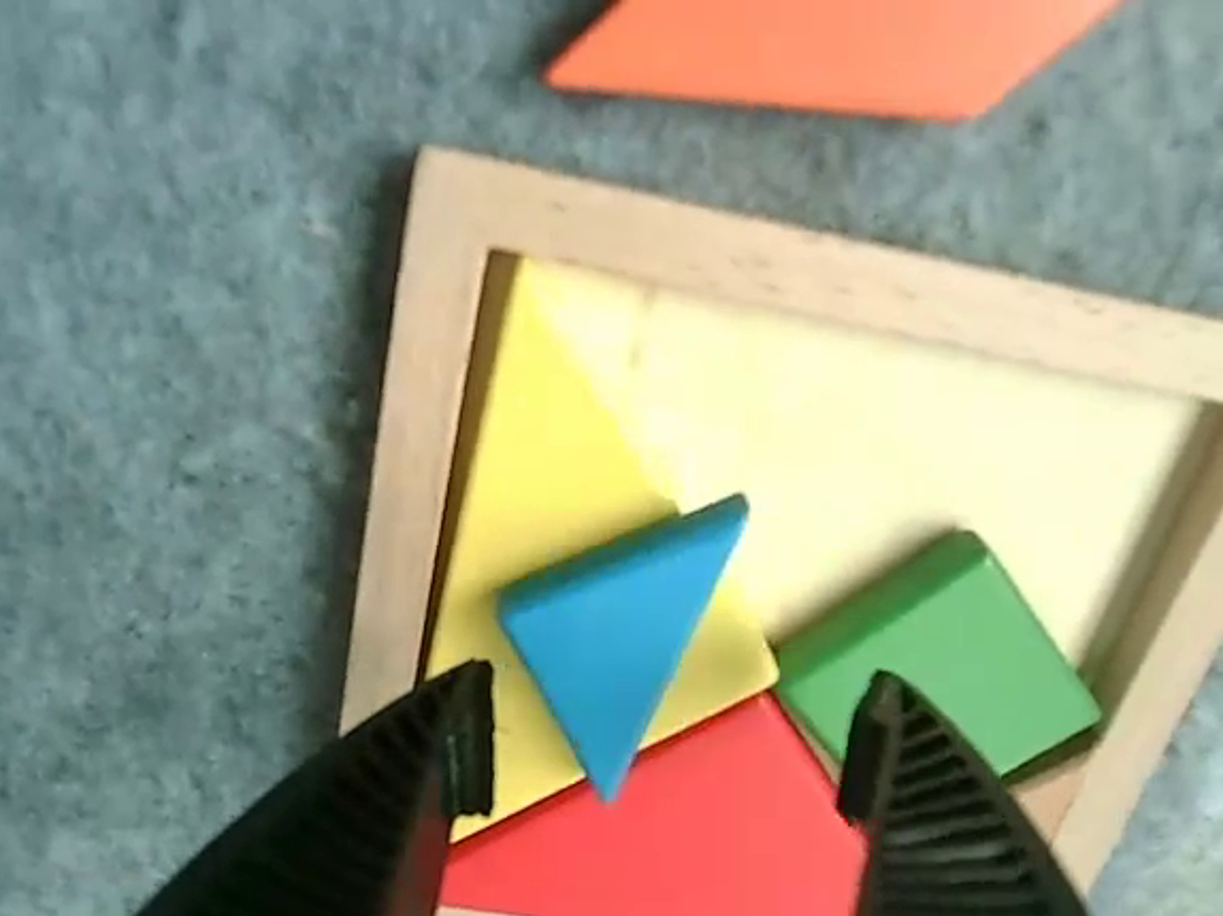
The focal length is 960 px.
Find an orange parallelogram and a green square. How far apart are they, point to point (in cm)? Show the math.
Orange parallelogram: at (838, 54), depth ≈ 10.3 cm
Green square: at (942, 650), depth ≈ 13.2 cm
Gap in the image plane ≈ 7.2 cm
Depth gap = 13.2 - 10.3 = 2.9 cm
Straight-line distance = sqrt(gap in the image plane^2 + depth gap^2) = sqrt(7.2^2 + 2.9^2) = 7.8 cm
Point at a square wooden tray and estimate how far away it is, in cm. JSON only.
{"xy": [429, 450], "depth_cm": 12.2}
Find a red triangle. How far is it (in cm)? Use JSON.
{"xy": [682, 842], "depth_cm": 14.5}
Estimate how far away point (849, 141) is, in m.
0.12
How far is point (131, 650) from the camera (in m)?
0.14
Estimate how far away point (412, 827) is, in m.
0.09
